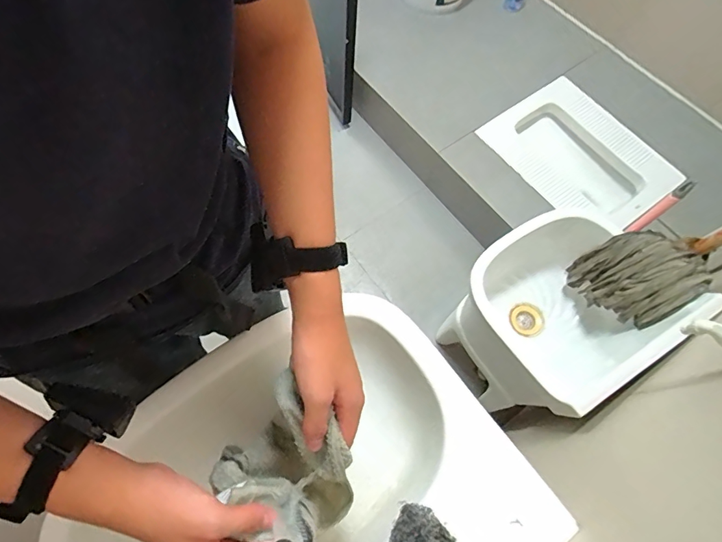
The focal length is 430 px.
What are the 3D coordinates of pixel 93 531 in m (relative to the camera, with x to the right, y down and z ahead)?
(-0.350, 0.339, 0.542)

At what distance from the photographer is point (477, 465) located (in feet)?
1.878

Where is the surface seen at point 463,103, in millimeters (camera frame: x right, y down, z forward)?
(427, -703, 1860)

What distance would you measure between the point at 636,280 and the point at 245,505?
0.977 meters

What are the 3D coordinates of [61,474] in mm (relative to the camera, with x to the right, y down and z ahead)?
(-222, 151, 306)

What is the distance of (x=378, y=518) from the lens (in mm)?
648

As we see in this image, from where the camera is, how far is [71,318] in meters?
0.337

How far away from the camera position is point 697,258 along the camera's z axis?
1.001 meters

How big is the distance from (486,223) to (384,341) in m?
0.940

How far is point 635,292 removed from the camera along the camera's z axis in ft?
3.293

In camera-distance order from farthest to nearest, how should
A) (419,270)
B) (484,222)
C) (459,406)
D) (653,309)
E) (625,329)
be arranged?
(419,270) → (484,222) → (625,329) → (653,309) → (459,406)

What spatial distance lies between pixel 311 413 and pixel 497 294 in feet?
3.079

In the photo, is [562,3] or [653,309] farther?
[562,3]

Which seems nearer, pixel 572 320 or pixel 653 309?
pixel 653 309

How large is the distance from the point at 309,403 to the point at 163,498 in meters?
0.133

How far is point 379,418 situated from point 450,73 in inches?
62.44

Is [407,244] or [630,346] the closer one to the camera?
[630,346]

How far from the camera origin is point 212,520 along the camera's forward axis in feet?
1.087

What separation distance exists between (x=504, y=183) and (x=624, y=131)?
0.516 meters

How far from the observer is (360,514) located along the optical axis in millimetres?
653

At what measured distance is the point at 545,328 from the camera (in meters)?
1.200

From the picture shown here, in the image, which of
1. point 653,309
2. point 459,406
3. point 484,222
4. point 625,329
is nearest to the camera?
point 459,406

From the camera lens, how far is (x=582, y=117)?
5.461ft
